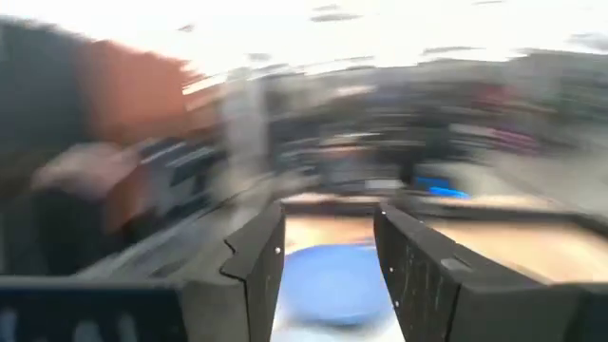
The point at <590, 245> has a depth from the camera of 52.3 cm.
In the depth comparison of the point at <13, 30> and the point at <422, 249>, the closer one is the point at <422, 249>.
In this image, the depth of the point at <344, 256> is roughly 53.5 cm.
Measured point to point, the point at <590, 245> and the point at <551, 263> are 10.6 cm apart.
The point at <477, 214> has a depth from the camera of 68.0 cm.
